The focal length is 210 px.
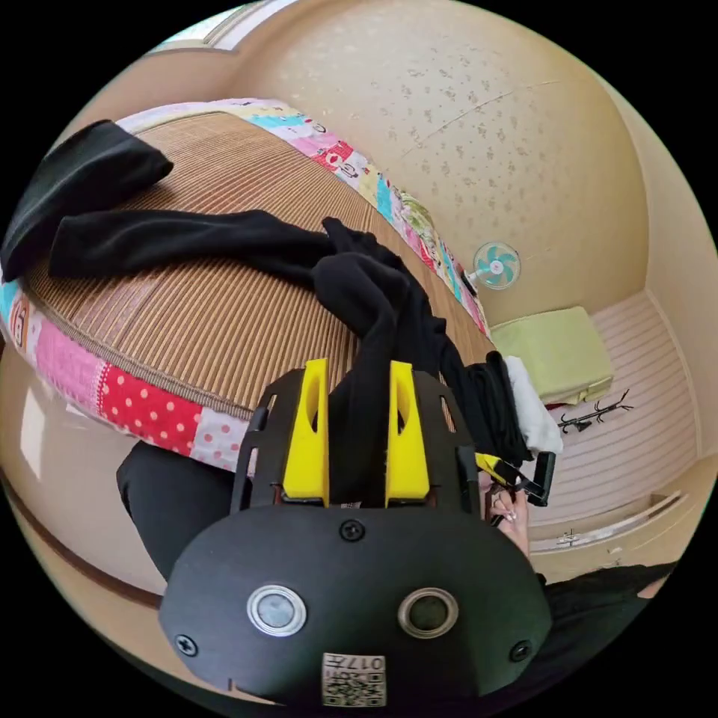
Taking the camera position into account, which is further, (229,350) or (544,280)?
(544,280)

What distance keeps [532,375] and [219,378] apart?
2.621 m

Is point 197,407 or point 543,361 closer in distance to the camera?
point 197,407

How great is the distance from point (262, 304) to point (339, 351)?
139 mm

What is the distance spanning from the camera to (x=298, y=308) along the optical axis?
0.310 m

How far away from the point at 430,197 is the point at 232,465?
189.0cm

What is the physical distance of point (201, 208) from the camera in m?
0.231

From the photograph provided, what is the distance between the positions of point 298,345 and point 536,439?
0.743 metres

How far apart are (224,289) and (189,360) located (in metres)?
0.108

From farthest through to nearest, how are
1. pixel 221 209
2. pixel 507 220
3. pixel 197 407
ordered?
1. pixel 507 220
2. pixel 221 209
3. pixel 197 407

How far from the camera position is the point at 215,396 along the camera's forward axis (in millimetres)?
186

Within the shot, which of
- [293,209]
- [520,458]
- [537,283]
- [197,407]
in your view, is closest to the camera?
[197,407]

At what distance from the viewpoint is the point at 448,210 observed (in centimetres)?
133.8

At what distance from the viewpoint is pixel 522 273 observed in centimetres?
165.1

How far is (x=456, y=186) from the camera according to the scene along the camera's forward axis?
1155 mm

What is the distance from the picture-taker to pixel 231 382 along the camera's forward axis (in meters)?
0.206

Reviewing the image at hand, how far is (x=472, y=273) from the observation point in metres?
1.635

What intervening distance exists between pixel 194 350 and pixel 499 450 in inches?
30.75

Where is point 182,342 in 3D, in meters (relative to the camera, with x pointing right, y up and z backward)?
(-0.194, 0.024, -0.178)

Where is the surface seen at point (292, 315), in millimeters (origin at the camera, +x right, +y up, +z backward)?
(-105, 74, -297)

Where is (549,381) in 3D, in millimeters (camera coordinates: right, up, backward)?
(2008, -180, -1737)

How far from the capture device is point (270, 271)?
0.941 feet
